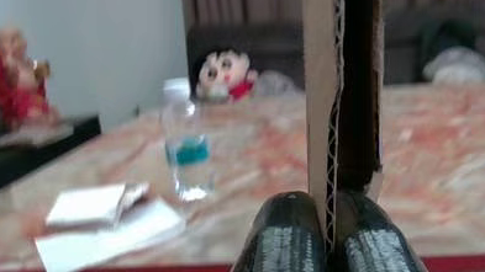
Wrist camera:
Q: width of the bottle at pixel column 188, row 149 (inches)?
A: About 1.8 inches.
